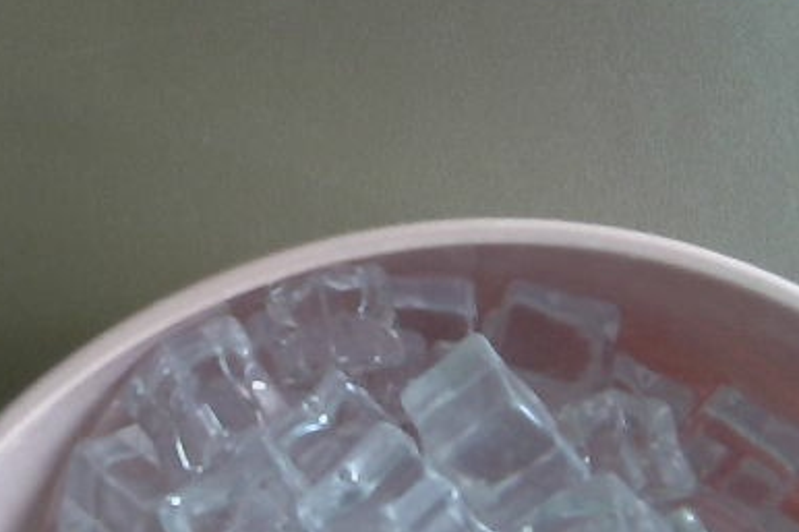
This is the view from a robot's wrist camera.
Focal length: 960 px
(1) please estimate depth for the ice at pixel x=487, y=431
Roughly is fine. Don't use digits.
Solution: Seventeen centimetres
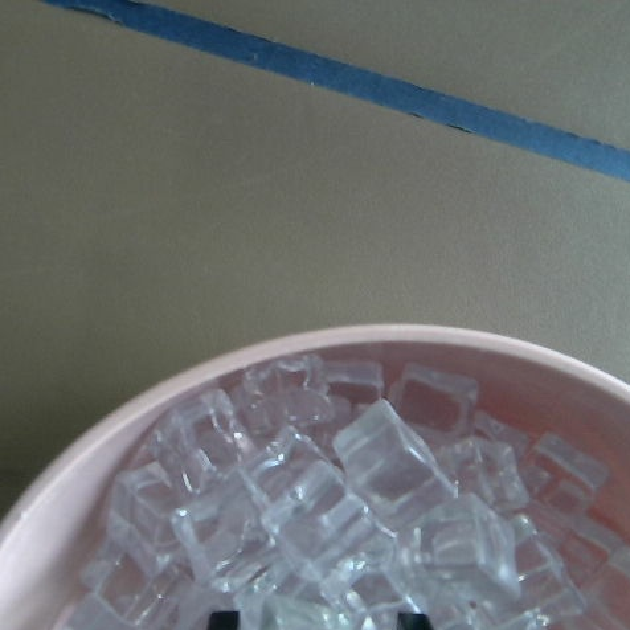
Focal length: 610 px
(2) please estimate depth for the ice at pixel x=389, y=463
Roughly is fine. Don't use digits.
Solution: Sixteen centimetres
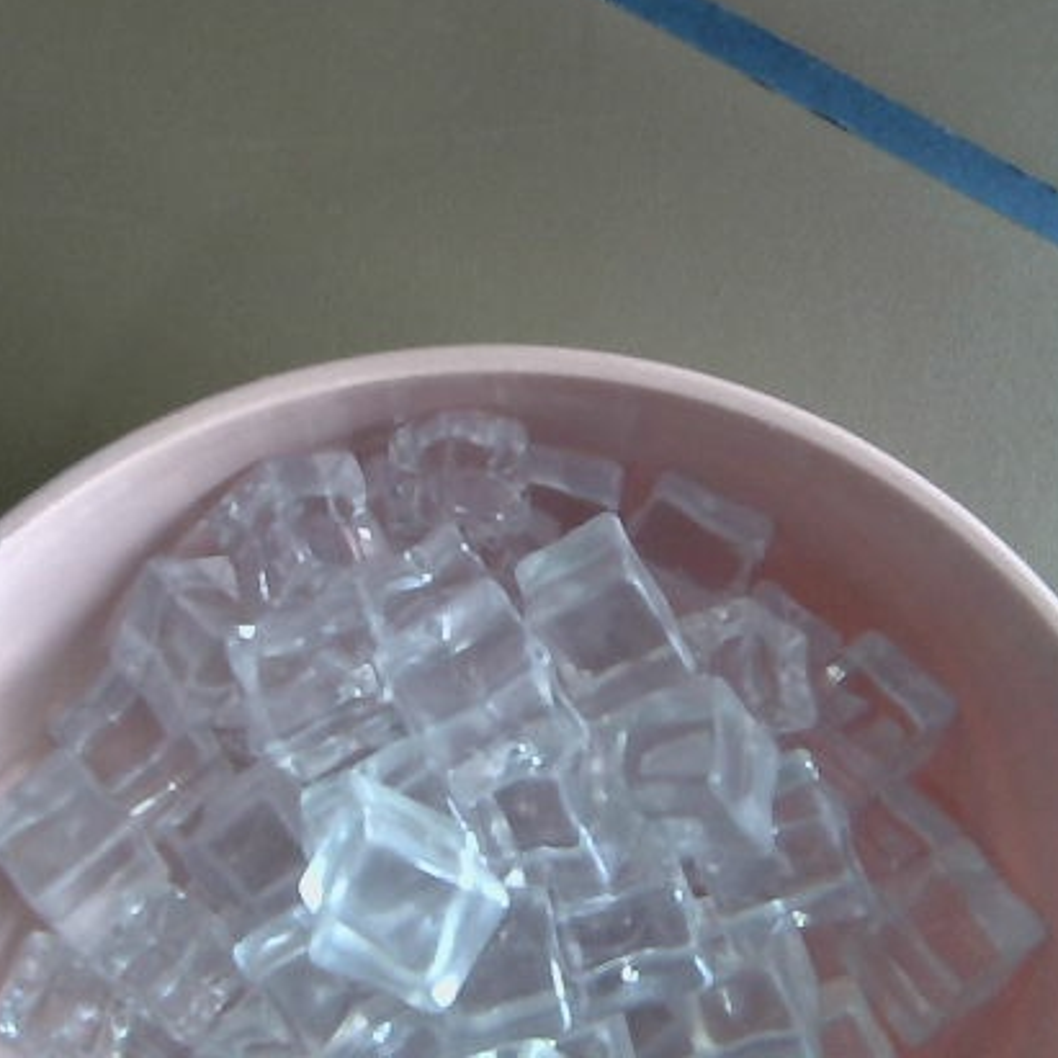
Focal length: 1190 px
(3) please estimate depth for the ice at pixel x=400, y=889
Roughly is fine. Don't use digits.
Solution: Seventeen centimetres
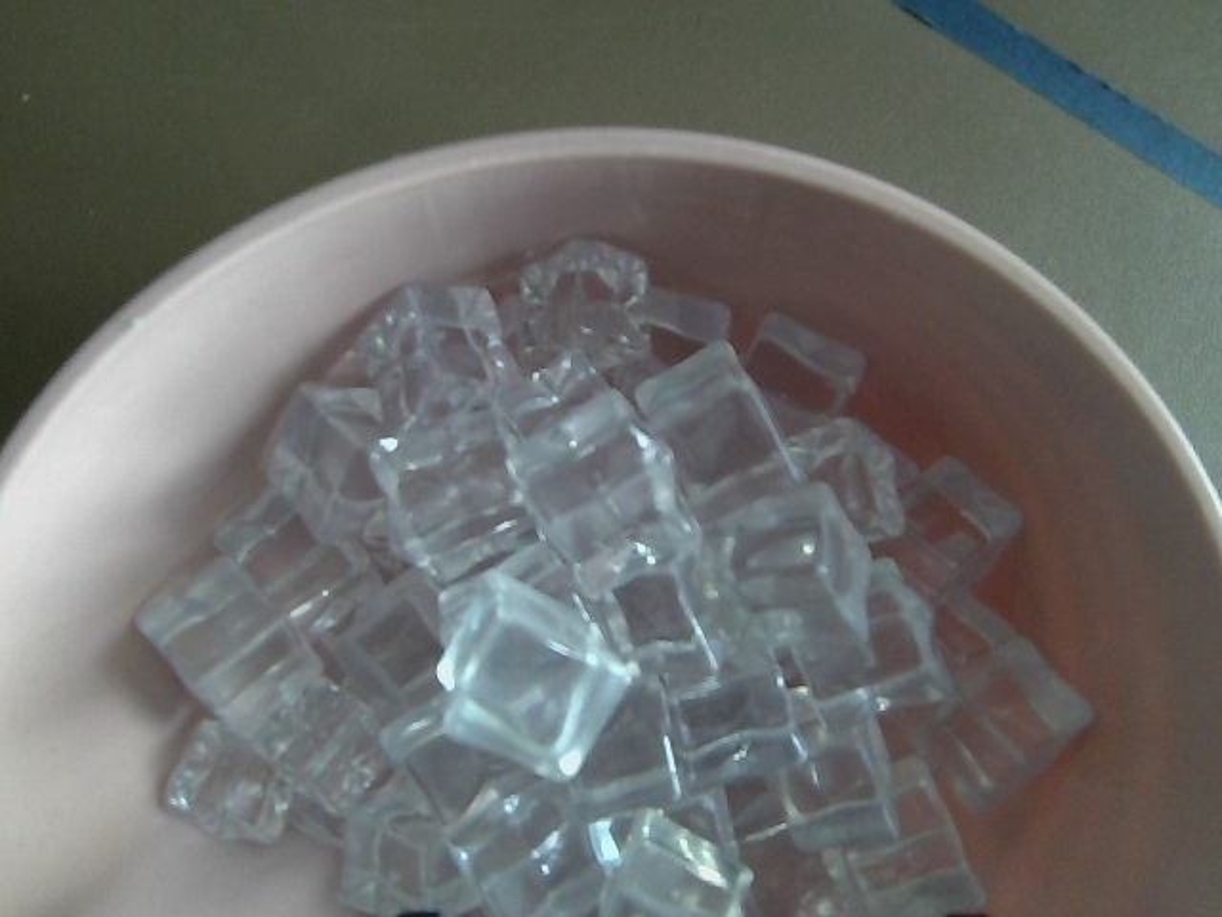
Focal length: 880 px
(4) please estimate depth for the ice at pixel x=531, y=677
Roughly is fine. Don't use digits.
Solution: Thirteen centimetres
